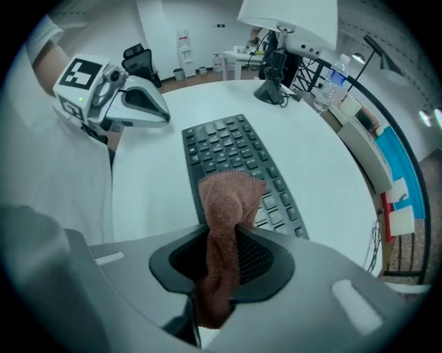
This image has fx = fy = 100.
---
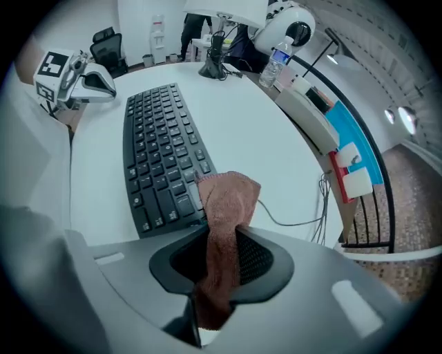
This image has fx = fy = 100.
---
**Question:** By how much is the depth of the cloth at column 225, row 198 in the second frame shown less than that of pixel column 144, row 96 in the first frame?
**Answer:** 2.4cm

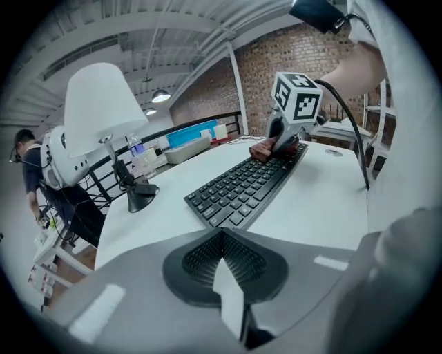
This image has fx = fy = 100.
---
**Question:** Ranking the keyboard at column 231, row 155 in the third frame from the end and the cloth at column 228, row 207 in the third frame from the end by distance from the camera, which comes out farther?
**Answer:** the keyboard

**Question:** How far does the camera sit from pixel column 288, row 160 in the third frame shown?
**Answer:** 24.9cm

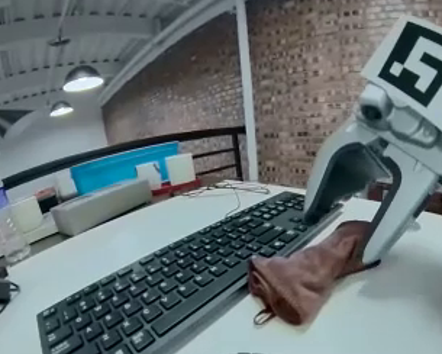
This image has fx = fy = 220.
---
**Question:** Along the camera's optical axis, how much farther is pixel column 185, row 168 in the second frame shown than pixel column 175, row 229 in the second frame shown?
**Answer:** 2.4cm

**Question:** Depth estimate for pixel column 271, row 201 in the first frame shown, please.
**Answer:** 12.0cm

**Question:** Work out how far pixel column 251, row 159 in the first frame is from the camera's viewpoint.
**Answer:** 14.4cm

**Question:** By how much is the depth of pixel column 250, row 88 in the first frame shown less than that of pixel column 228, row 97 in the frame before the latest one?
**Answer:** 192.0cm

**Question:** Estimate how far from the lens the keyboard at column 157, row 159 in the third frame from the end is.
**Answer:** 12.9cm

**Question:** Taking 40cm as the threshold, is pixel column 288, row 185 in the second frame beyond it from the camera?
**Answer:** no

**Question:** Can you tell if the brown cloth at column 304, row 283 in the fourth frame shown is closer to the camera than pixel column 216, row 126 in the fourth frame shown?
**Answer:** yes

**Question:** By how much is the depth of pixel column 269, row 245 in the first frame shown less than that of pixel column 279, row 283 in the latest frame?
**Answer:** 9.8cm

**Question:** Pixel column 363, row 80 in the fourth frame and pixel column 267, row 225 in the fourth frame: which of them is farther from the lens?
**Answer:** pixel column 363, row 80 in the fourth frame

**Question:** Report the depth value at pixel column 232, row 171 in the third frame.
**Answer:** 25.2cm

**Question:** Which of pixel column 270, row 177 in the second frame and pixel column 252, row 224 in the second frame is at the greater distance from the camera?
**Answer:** pixel column 270, row 177 in the second frame

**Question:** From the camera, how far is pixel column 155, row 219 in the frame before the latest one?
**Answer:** 19.4cm

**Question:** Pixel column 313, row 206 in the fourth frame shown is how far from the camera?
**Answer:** 21.0cm

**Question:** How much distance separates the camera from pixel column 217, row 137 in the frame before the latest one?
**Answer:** 71.4cm

